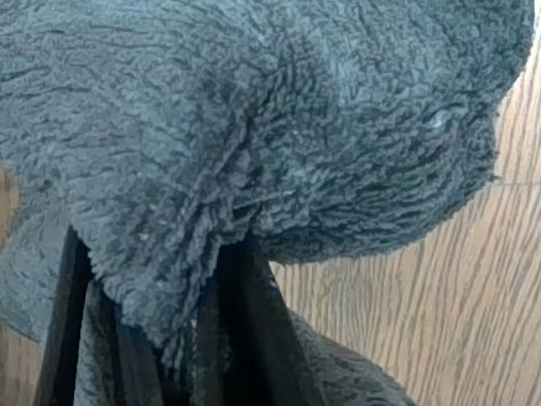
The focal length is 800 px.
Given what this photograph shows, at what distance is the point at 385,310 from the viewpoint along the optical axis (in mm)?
536

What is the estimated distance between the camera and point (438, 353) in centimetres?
55.5

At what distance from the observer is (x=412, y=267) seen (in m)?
0.529

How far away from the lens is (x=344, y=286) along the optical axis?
0.523 meters

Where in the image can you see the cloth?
(211, 46)

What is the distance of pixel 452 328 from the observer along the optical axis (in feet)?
1.807

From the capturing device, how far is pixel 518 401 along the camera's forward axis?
22.84 inches
